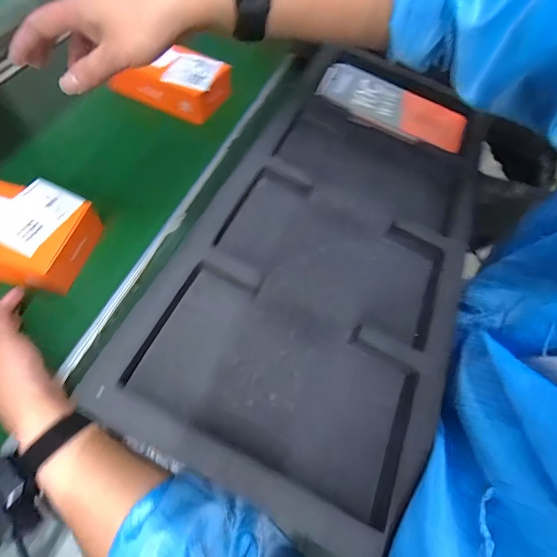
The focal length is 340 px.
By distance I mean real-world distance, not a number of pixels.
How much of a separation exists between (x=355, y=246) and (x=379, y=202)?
6.3cm

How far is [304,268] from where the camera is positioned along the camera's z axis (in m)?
0.30

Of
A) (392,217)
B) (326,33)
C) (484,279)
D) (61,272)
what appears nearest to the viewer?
(326,33)

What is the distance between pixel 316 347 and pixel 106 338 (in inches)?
9.70

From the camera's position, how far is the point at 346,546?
0.687ft

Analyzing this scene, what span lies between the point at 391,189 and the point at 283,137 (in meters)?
0.13

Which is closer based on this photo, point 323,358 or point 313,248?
point 323,358

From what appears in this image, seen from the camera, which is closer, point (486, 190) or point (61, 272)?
point (61, 272)

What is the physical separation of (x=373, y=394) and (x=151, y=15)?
12.69 inches

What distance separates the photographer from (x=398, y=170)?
376mm

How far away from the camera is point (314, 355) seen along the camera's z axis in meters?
0.27

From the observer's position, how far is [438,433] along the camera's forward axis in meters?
0.24

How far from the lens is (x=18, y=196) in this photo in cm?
39.5

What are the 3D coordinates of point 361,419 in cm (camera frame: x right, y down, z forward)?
(6.0, 10.0, 26.1)

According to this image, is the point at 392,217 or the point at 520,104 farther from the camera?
the point at 392,217

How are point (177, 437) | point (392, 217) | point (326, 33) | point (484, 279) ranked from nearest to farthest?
point (177, 437), point (326, 33), point (484, 279), point (392, 217)

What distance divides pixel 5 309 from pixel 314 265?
1.021ft

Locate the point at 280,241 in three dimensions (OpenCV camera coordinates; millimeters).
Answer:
(2, -34, 303)

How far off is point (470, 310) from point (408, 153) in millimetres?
186

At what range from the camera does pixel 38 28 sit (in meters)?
0.25

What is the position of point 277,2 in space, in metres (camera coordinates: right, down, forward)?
(0.000, -0.208, 0.242)

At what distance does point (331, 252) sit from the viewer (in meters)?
0.32

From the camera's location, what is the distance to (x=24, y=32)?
25.1cm
